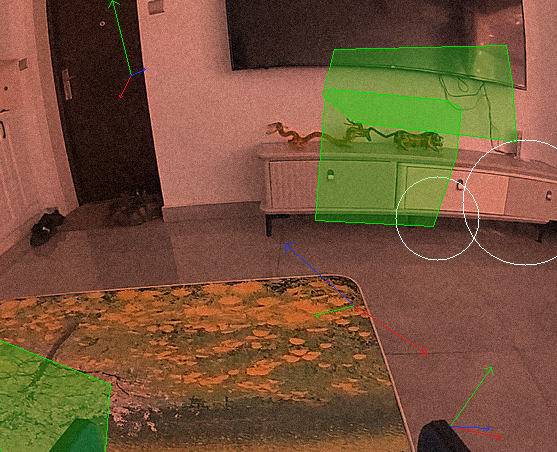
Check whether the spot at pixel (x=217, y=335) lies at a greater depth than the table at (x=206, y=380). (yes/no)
Yes
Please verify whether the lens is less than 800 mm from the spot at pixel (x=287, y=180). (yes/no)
No
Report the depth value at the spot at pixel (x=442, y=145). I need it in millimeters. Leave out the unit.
1910
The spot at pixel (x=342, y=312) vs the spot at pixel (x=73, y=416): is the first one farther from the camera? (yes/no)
Yes
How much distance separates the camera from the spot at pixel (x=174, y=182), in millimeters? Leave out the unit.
2086
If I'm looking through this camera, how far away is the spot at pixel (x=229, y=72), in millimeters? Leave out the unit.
1836
